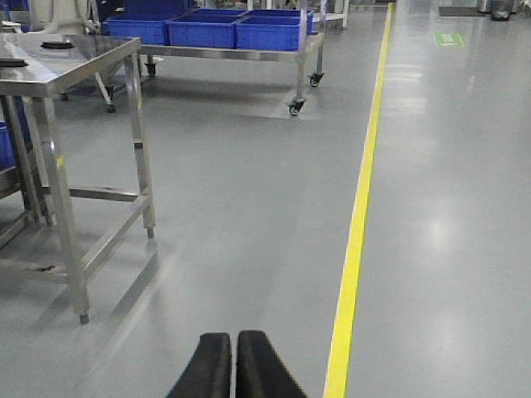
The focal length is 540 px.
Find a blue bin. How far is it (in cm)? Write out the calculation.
Position in the image: (190, 31)
Edges: (169, 29), (234, 32)
Span in pixels = √((234 − 169)² + (32 − 29)²) = 65 px
Physical span ≈ 44.6 cm
Depth = focal length × physical span / span in pixels = 540 × 44.6 / 65 = 370.5 cm
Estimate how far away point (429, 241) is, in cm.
211.7
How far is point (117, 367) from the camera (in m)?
1.546
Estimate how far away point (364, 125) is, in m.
3.306
